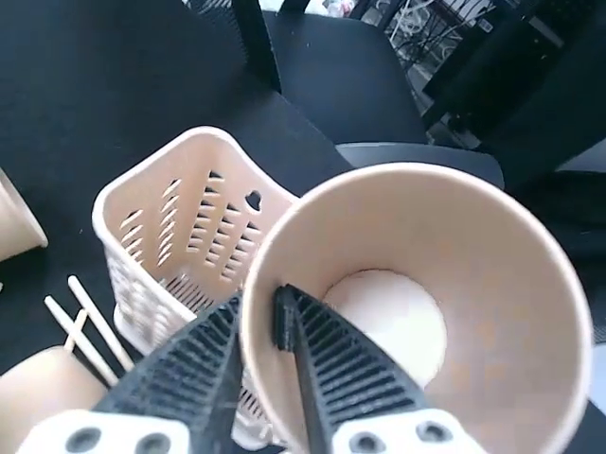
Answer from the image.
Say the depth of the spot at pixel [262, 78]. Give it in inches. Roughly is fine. 18 in
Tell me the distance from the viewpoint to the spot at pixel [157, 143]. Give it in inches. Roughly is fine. 14 in
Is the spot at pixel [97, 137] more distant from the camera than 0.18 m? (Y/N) Y
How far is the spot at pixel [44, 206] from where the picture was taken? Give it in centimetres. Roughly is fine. 31 cm
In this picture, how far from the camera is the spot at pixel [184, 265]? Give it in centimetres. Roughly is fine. 33 cm
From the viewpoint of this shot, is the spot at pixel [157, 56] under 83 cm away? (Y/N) Y
